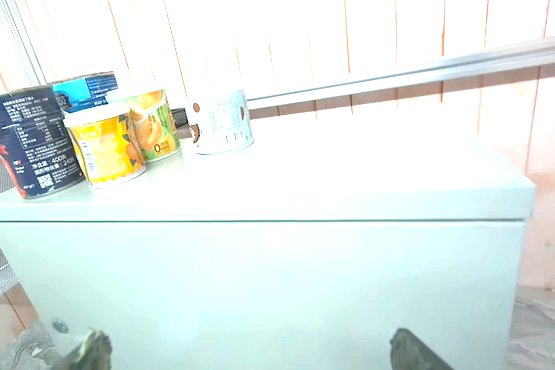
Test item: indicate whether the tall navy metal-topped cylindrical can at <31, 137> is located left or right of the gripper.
Left
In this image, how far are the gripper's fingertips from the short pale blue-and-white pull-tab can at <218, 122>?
25.2 centimetres
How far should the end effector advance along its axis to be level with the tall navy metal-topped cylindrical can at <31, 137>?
23.6 centimetres
